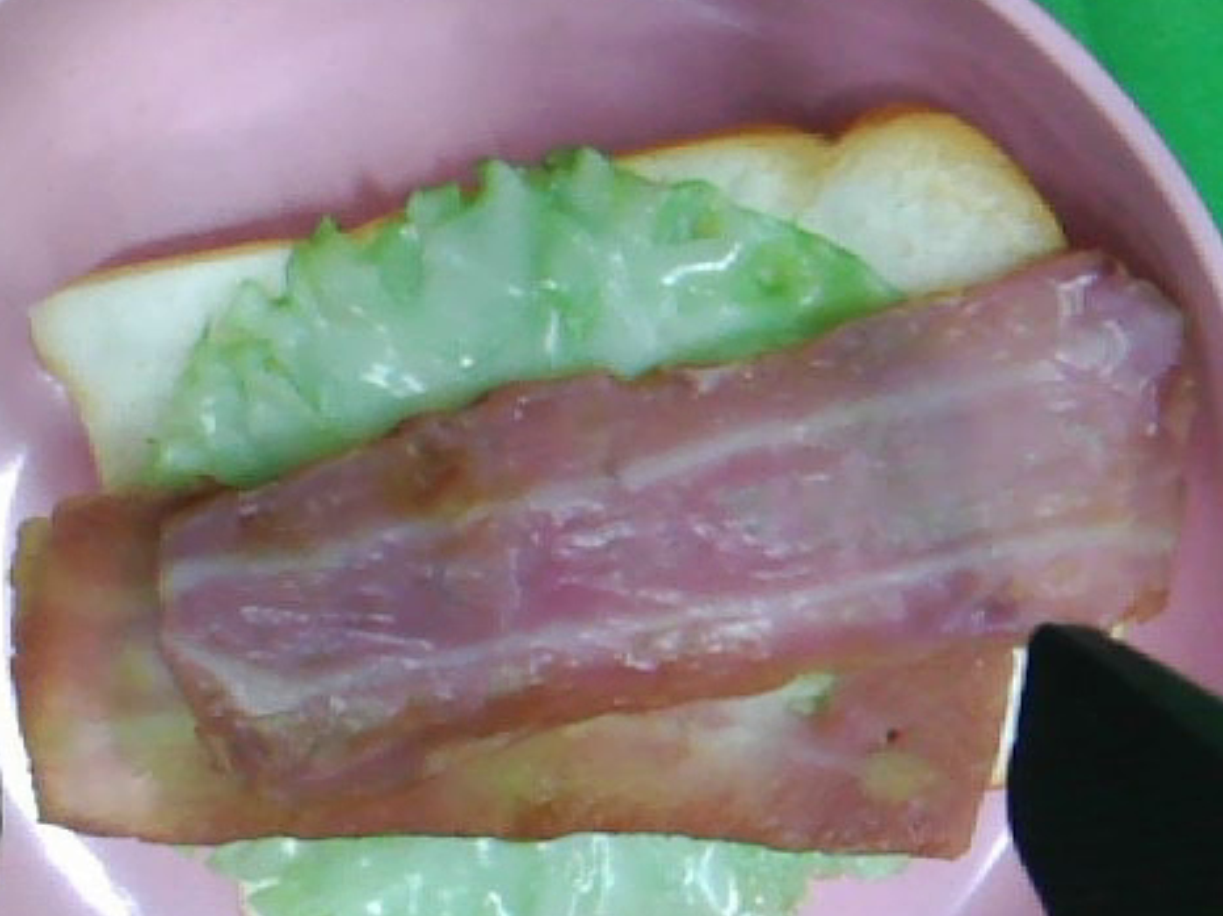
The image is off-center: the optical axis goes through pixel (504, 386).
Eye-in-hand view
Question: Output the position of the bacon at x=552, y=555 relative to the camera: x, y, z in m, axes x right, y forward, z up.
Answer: (0.006, 0.166, -0.022)

